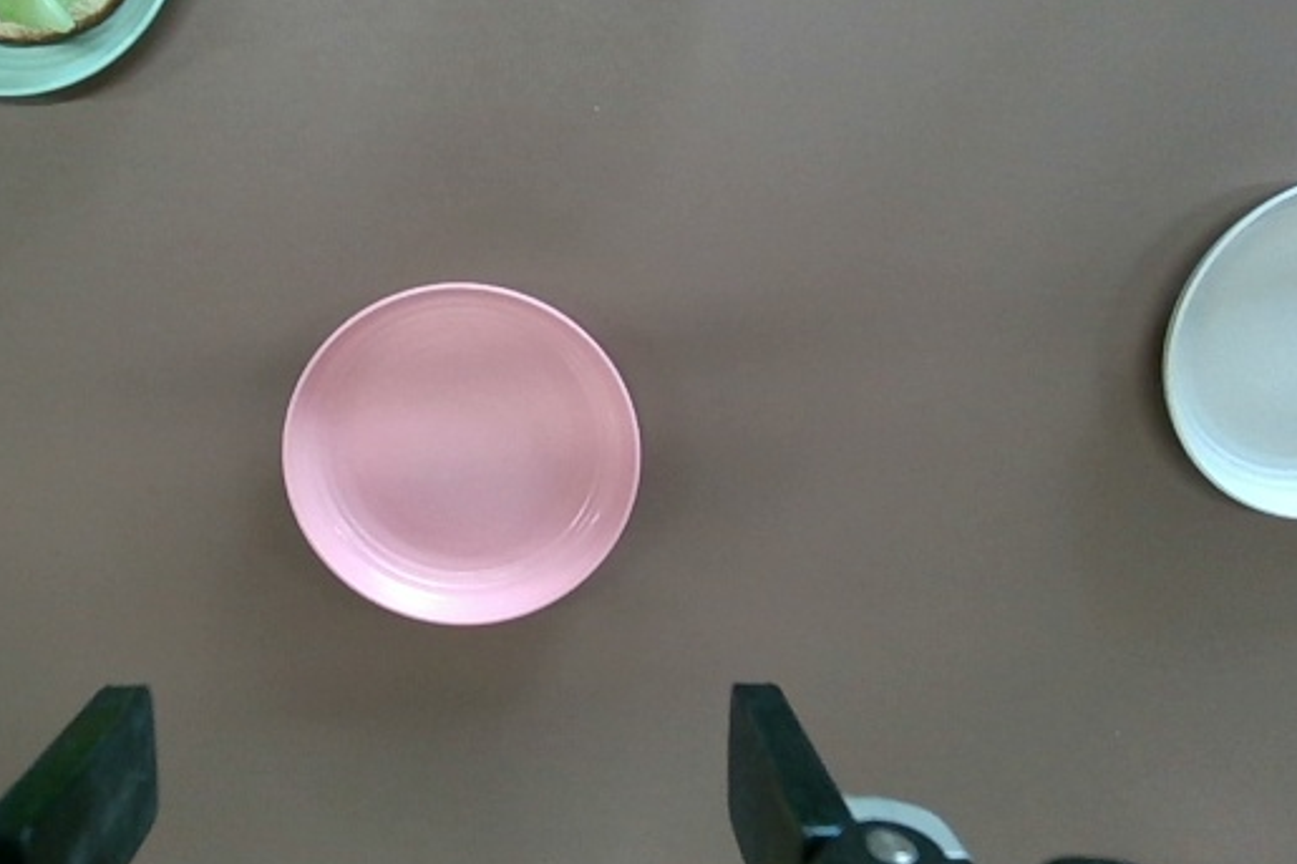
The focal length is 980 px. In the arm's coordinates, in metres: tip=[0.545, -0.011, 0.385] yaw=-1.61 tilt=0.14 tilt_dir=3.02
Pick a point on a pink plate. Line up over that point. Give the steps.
Pink plate: pixel (462, 426)
Spot straight below the gripper: (494, 295)
Gap right in the image ≈ -0.020 m
Gap up in the image ≈ -0.077 m
Image right, in the arm's axes = (cos(yaw), sin(yaw)) = (cos(-1.61), sin(-1.61)) = (-0.039, -0.999)
Image up, in the arm's axes = (-sin(yaw), cos(yaw)) = (0.999, -0.039)
Move = gap right * image right + gap up * image up = -0.020 * (-0.039, -0.999) + (-0.077) * (0.999, -0.039) = (-0.076, 0.023) m
New position = tip + move = (0.545, -0.011) + (-0.076, 0.023) = (0.469, 0.012) m
Length of the move = sqrt((-0.076)^2 + 0.023^2) = 0.079 m
Lined up before the move (within 0.02 m)? 0.079 >= 0.02, so no
